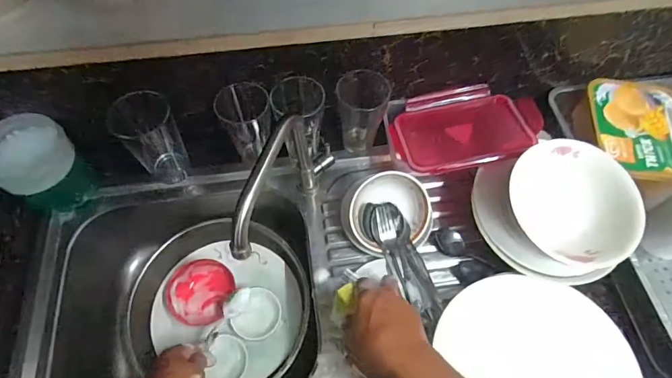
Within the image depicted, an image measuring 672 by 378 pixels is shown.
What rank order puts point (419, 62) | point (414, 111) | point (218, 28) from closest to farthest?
point (218, 28) < point (419, 62) < point (414, 111)

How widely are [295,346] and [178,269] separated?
24.5 centimetres

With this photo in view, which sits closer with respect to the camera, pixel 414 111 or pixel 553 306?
pixel 553 306

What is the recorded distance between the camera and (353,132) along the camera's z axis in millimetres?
704

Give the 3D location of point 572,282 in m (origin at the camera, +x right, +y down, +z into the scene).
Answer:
(0.326, 0.128, 0.552)

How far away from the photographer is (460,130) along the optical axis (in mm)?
664

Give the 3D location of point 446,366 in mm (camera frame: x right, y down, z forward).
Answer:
(119, 192, 434)

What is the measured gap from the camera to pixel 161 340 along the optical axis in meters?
0.66

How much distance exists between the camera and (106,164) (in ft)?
2.16

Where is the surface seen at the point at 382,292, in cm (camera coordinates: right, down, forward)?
(5.7, 12.6, 48.7)

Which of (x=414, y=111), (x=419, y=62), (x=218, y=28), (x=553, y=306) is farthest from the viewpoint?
(x=414, y=111)

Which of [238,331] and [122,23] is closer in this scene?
[122,23]

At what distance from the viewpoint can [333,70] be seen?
0.60m

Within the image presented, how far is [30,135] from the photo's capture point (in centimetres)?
64.5

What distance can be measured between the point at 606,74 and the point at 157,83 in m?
0.76

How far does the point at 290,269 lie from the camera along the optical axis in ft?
2.41

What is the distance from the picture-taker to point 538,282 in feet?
1.84

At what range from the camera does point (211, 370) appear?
629 mm

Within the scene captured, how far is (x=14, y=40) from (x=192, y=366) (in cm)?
41.8

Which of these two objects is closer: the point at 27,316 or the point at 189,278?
the point at 27,316

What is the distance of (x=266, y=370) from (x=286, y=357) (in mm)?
38

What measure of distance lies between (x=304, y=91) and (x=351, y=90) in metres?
0.07

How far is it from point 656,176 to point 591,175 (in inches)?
6.49
